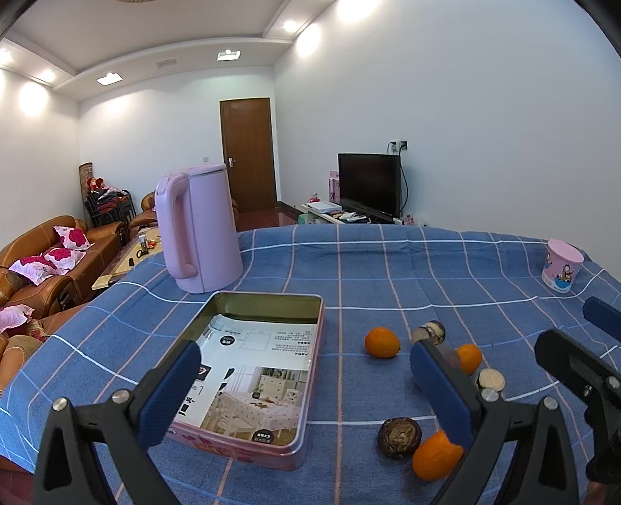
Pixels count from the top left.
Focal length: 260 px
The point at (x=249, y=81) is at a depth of 3.650 m.
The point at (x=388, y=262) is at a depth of 0.466 m.
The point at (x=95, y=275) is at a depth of 1.733 m.
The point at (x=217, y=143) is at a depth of 3.801 m.
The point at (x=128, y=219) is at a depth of 3.156 m.
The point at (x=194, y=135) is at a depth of 3.584 m.
